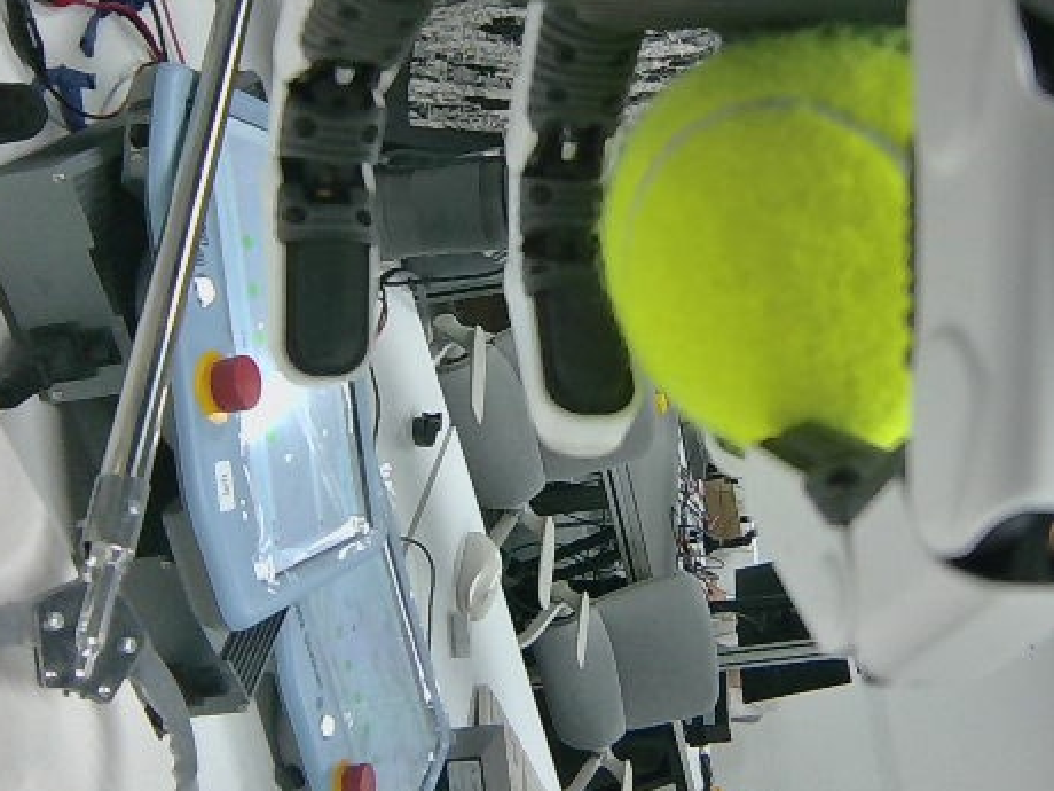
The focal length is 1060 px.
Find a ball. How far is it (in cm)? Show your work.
Location: (768, 230)
Endpoints: (756, 40), (756, 448)
Size in the image = 448 - 40 = 408 px
True size: about 4.3 cm
Depth = focal length * true size / size in the image = 1060 * 4.3 / 408 = 11.2 cm
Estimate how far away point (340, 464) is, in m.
0.758
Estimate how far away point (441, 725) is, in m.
0.986
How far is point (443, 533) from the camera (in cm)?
127.8
